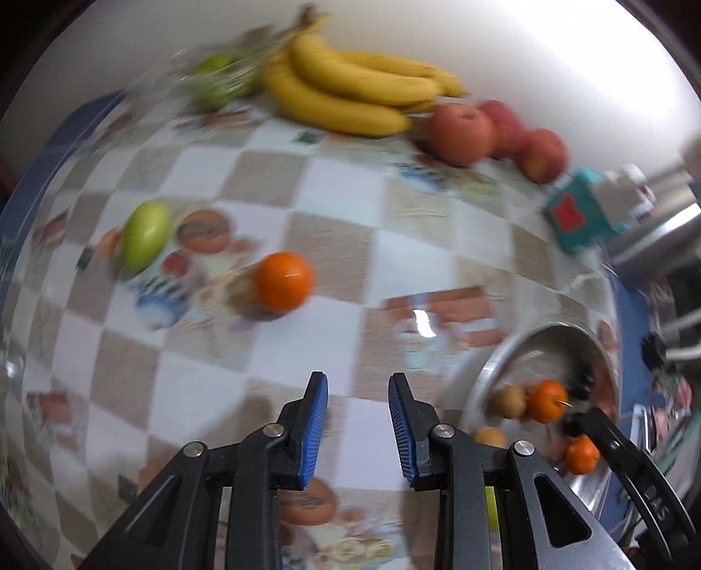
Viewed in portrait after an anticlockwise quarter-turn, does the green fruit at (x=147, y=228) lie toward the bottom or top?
bottom
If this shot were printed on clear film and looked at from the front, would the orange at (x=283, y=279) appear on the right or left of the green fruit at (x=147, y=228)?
right
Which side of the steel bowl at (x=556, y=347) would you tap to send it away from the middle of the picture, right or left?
left
